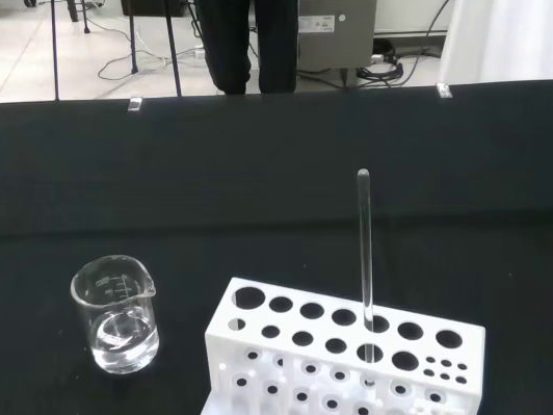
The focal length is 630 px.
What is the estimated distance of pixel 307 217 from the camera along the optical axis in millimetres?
789

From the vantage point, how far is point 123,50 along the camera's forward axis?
9.344 feet

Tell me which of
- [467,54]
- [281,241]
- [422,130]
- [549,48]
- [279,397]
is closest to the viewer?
[279,397]

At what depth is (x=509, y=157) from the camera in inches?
34.66

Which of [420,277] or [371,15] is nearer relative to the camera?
[420,277]

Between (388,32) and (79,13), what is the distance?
1.523 m

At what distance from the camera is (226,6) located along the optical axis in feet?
6.174

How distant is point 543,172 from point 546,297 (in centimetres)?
23.7

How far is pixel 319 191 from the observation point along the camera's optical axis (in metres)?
0.830

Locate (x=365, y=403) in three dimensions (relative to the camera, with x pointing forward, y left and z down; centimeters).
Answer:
(51.8, -7.3, 16.0)

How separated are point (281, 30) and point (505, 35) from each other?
639 millimetres

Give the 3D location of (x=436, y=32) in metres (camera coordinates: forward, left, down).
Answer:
(2.743, -0.678, -0.743)

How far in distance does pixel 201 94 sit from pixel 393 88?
160.2 cm

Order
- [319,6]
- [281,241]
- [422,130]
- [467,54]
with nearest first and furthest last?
[281,241]
[422,130]
[467,54]
[319,6]

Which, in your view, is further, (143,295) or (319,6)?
(319,6)

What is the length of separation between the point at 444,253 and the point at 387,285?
0.089 m

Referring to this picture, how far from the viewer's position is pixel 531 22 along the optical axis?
1.604 meters

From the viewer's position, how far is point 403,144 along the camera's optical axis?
0.913 meters

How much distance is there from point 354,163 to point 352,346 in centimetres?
39.7

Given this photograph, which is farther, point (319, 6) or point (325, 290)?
point (319, 6)

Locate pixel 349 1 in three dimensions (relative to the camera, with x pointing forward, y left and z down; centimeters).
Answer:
(230.5, -26.2, -73.7)

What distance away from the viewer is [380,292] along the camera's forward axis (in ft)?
2.253

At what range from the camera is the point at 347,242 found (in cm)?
75.0
